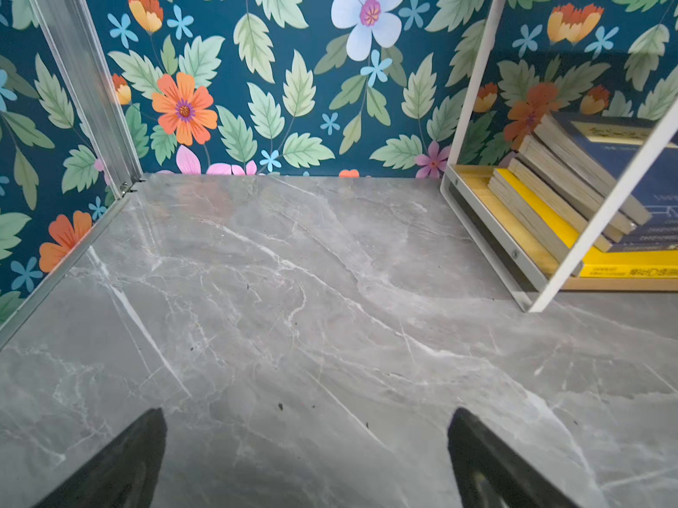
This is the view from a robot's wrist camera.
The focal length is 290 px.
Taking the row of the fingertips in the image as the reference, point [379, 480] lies below it.
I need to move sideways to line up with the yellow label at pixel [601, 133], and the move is 26.5 centimetres to the right.
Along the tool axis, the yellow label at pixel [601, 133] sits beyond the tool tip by 21.2 centimetres.
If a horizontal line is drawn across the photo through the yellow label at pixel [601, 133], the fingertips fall below it.
